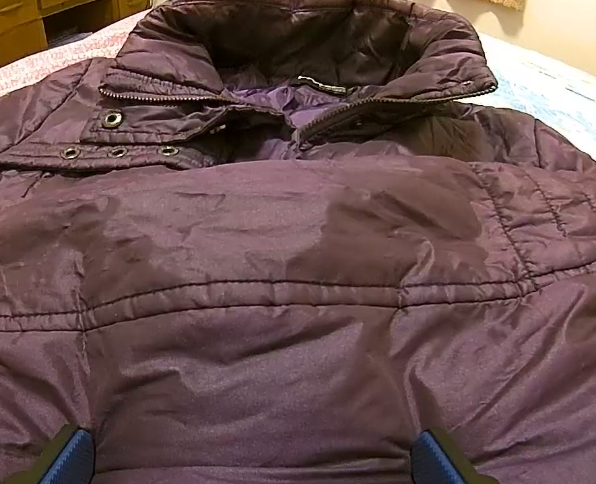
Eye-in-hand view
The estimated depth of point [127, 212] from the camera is 0.13 m.
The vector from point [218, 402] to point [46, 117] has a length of 0.24 m.
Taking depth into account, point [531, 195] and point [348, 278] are 0.10 m apart.
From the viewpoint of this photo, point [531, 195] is 0.16 m away.
